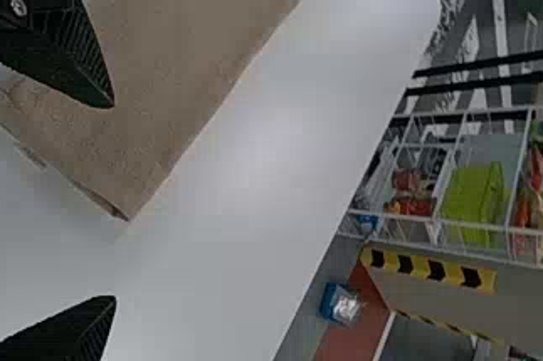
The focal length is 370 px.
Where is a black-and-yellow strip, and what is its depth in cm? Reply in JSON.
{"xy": [422, 267], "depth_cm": 224.6}
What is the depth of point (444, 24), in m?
3.373
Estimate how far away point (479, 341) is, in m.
5.636
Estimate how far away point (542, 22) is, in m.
7.653
